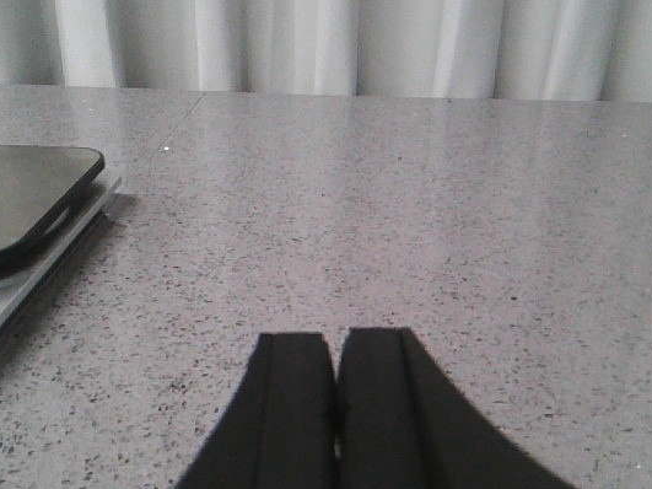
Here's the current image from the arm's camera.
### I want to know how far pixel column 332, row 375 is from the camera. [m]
0.097

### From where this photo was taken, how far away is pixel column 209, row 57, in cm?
66.8

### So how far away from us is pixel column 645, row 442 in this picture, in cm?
23.1

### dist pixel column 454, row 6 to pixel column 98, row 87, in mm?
400

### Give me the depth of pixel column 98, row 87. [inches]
25.8

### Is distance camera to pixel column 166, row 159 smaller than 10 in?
no

